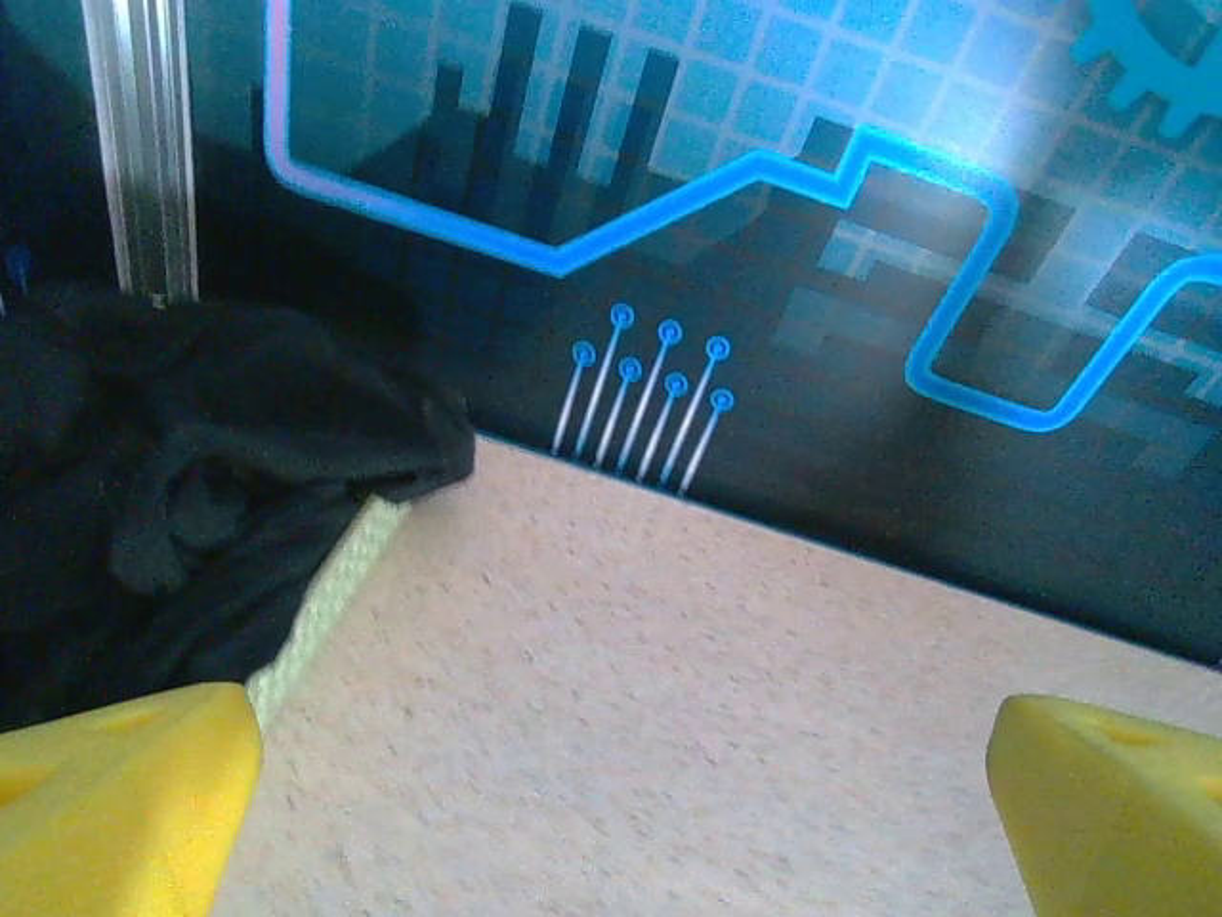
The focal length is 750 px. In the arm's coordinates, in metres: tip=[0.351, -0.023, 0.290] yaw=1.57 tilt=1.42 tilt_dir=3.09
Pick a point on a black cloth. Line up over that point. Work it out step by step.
Black cloth: pixel (193, 449)
Going straight down, the gripper lands: below the image
Offset right in the image ≈ -0.144 m
Offset up in the image ≈ 0.197 m
Image right, in the arm's axes = (cos(yaw), sin(yaw)) = (cos(1.57), sin(1.57)) = (0.001, 1.000)
Image up, in the arm's axes = (-sin(yaw), cos(yaw)) = (-1.000, 0.001)
Move = offset right · image right + offset up · image up = -0.144 · (0.001, 1.000) + 0.197 · (-1.000, 0.001) = (-0.197, -0.144) m
Goal = tip + move = (0.351, -0.023) + (-0.197, -0.144) = (0.154, -0.167) m
Length of the move = √((-0.197)² + (-0.144)²) = 0.244 m
Lined up to begin with (within 0.02 m)? 0.244 ≥ 0.02, so no
